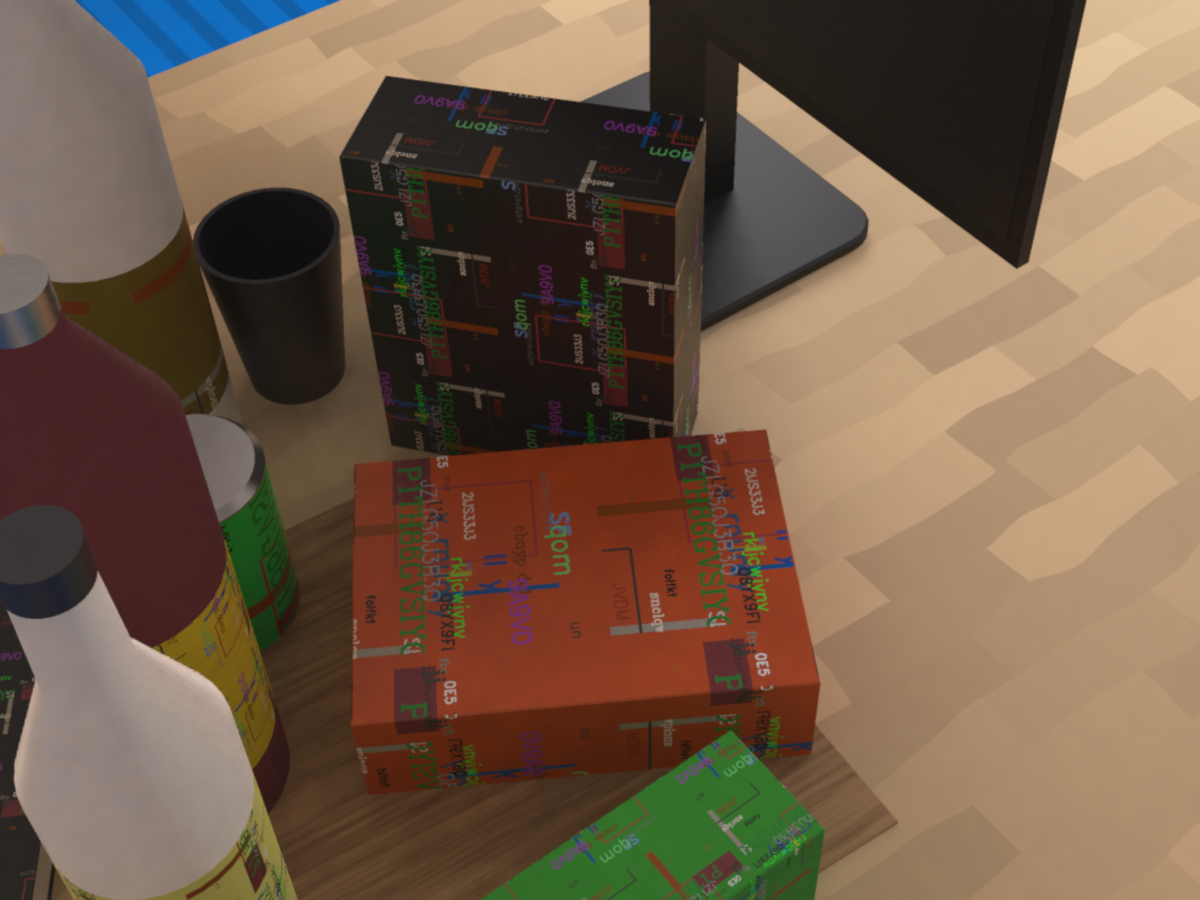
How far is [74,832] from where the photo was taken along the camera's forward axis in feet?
1.79

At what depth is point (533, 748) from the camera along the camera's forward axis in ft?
2.47

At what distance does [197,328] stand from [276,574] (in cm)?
14.1

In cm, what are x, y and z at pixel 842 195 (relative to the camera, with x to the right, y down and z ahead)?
(15.2, -16.0, 103.8)

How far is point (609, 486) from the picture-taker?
32.01 inches

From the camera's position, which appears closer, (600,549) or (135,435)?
(135,435)

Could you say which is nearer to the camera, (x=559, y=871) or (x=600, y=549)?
(x=559, y=871)

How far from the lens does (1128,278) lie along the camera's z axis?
995 mm

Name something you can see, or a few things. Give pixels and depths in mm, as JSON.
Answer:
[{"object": "bottle", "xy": [125, 741], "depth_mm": 534}, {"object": "cup", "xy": [284, 310], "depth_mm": 877}]

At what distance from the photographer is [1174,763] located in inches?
30.41

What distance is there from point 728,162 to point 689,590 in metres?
0.35

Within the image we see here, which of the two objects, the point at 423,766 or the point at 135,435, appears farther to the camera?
the point at 423,766

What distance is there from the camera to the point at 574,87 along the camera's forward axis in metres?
1.14

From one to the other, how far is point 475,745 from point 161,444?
0.23 meters

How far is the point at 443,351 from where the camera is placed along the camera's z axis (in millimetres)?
850

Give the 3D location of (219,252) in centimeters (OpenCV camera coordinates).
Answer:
(-20.9, -10.9, 90.9)

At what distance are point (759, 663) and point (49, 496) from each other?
1.054ft

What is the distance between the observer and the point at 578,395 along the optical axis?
2.784 ft
